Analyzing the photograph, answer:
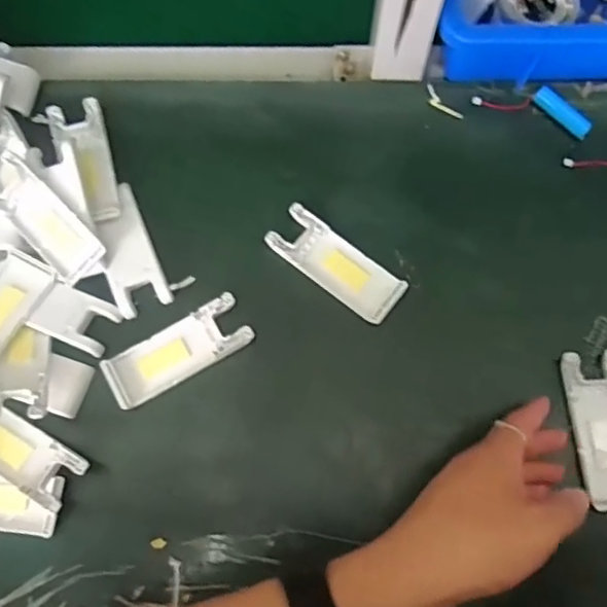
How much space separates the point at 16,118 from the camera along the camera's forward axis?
1.575 feet

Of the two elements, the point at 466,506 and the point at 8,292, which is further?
the point at 8,292

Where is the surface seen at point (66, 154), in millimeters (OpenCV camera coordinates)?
(-176, -110, 452)

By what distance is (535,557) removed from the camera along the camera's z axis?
12.11 inches

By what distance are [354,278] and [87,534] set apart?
259 mm

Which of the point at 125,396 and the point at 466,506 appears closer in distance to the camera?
the point at 466,506

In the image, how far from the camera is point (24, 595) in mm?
407

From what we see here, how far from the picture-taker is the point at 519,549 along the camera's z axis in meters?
0.305

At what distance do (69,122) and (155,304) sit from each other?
0.164m

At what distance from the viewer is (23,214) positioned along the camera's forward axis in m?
0.451

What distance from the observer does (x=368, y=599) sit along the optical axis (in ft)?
0.954

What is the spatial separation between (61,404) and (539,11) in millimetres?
452

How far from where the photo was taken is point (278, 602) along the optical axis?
0.983 ft

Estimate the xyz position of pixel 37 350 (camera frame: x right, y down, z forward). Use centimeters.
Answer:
(-19.2, 3.4, 43.9)

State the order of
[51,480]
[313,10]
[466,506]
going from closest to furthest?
1. [466,506]
2. [51,480]
3. [313,10]

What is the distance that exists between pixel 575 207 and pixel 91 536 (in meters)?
0.448

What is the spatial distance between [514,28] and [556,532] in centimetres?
33.9

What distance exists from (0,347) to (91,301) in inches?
2.68

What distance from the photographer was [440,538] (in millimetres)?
304

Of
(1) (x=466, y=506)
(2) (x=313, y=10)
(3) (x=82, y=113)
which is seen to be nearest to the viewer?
(1) (x=466, y=506)

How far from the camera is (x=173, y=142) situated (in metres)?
0.503

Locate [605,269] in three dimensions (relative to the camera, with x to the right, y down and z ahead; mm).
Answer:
(243, -28, 490)

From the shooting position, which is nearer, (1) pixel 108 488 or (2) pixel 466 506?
(2) pixel 466 506
